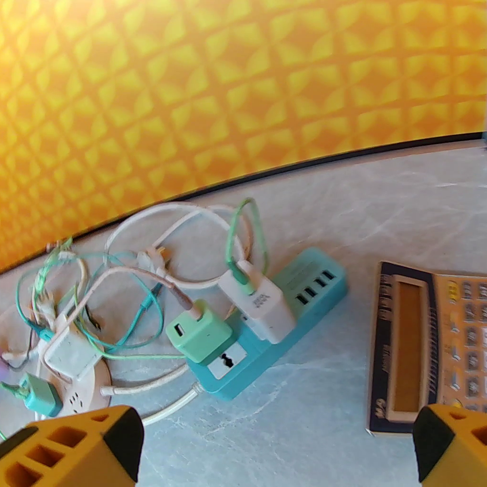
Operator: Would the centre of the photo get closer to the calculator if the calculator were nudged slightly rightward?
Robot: no
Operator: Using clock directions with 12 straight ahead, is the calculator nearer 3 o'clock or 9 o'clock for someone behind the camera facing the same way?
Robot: 3 o'clock
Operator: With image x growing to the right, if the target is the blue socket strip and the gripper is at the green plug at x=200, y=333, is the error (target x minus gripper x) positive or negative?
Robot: positive
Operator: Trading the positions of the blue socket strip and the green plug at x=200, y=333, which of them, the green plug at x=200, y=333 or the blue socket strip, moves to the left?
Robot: the blue socket strip
